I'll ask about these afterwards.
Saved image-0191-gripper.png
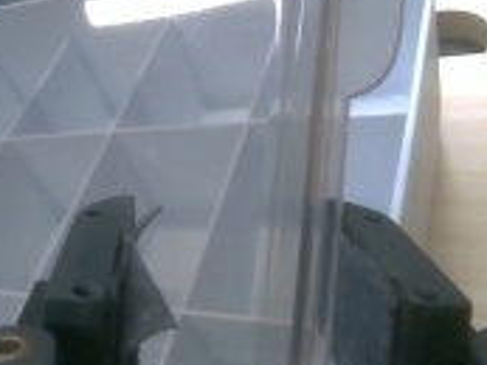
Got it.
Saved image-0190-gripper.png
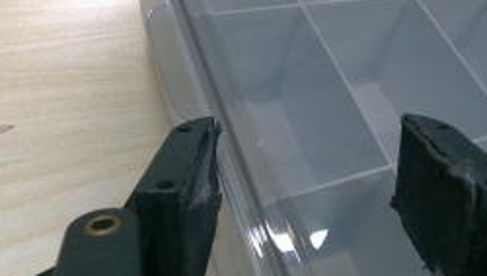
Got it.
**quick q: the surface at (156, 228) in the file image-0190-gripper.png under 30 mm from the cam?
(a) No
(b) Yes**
(a) No

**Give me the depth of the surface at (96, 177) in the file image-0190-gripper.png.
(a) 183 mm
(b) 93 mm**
(a) 183 mm

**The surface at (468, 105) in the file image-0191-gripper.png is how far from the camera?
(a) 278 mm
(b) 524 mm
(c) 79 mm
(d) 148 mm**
(a) 278 mm

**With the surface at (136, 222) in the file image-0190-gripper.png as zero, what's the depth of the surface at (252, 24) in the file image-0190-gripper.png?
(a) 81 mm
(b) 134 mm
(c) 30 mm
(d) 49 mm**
(a) 81 mm

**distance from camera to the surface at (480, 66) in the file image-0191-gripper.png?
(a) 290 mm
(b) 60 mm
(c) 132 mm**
(a) 290 mm

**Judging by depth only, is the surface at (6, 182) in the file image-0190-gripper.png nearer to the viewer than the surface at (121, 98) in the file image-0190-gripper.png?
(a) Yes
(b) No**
(a) Yes

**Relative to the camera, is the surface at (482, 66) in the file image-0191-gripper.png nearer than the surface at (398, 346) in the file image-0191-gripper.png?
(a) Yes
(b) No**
(b) No

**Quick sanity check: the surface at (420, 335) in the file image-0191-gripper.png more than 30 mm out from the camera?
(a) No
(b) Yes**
(b) Yes

